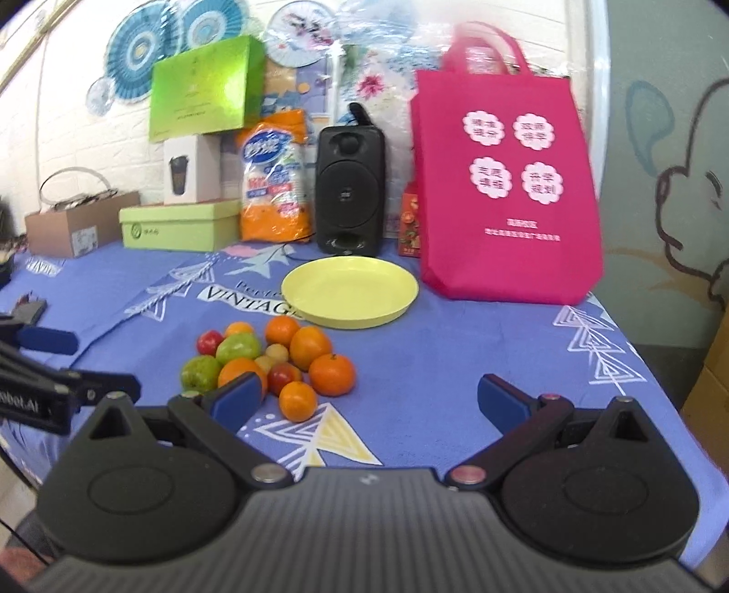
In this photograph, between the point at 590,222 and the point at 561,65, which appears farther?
the point at 561,65

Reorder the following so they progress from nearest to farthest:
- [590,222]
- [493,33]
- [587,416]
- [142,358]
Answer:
[587,416]
[142,358]
[590,222]
[493,33]

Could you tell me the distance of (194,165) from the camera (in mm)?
598

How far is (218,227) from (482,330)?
1.645ft

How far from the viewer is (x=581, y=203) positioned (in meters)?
0.456

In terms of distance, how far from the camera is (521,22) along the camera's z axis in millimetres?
478

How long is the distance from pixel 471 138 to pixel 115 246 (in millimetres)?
794

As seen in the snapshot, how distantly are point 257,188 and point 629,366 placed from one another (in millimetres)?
684

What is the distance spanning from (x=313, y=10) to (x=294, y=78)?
16.8 cm

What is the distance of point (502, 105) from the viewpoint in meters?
0.492

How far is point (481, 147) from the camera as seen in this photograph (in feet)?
1.606

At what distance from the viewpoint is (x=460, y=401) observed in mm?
282

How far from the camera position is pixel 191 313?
1.318 feet

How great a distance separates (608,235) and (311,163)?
0.678 m

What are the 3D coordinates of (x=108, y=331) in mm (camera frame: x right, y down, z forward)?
(-332, 49, 340)

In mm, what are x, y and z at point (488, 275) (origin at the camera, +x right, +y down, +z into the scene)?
(169, -24, 455)

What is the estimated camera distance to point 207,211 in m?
0.572

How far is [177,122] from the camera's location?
0.586 m

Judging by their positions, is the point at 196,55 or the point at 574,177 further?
the point at 196,55

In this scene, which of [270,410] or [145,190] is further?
[145,190]

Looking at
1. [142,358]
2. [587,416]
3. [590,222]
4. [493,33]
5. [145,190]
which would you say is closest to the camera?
[587,416]

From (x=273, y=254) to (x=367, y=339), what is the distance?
308 mm

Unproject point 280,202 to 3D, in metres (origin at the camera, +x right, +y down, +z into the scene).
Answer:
(-0.169, -0.176, 0.629)
